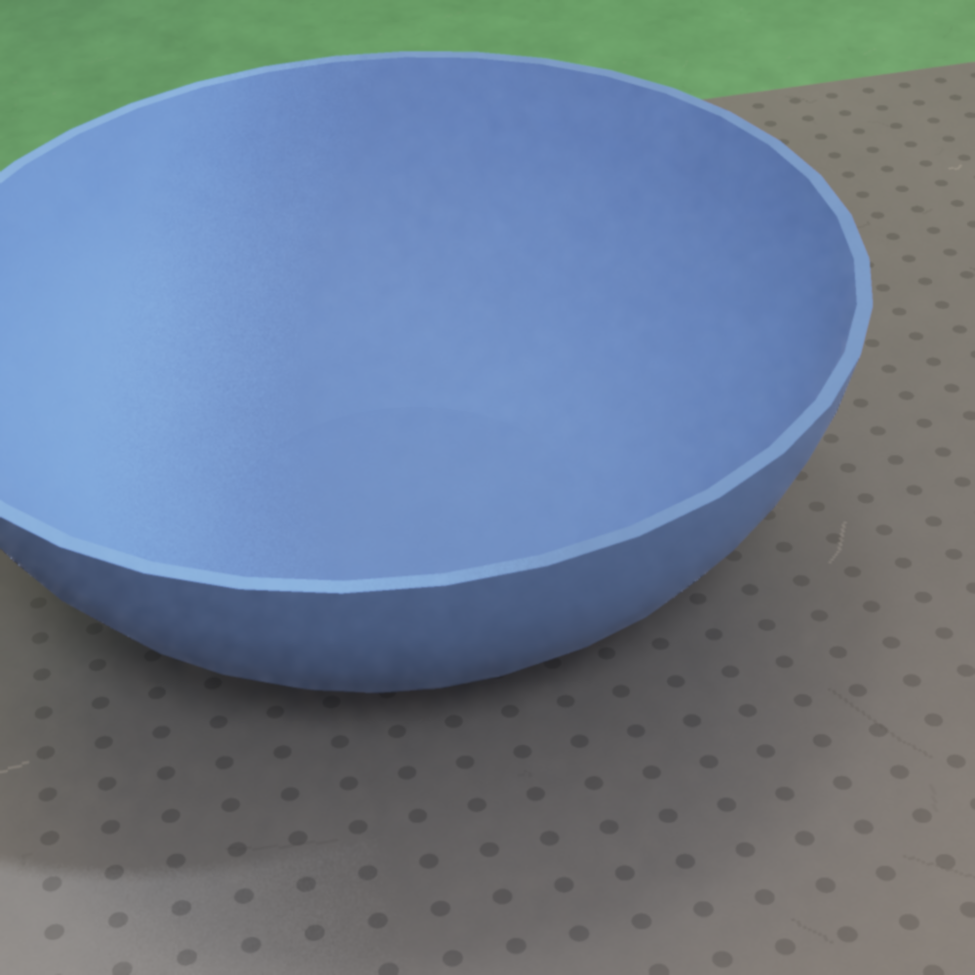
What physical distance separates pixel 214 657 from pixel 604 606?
0.226ft

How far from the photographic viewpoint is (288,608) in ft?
1.07

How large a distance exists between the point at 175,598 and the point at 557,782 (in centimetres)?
8.8

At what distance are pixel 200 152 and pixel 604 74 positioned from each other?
0.10 metres

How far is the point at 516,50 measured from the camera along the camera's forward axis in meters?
2.12

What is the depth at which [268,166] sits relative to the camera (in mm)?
473

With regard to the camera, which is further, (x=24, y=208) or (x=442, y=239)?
(x=442, y=239)

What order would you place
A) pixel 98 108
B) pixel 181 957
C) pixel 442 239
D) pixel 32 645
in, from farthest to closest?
pixel 98 108
pixel 442 239
pixel 32 645
pixel 181 957

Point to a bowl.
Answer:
(409,361)

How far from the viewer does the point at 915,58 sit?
2.07 m

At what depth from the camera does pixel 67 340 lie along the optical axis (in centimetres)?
44.2

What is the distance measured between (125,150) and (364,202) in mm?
59

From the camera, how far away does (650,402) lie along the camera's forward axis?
1.466ft

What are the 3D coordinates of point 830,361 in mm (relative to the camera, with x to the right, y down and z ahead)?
(67, -25, 391)

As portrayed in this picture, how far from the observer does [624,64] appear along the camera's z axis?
2.08m

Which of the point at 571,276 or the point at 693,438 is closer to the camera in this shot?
the point at 693,438

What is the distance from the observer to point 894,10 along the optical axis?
215.8 cm

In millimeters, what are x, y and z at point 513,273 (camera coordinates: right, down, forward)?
(6, -51, 475)
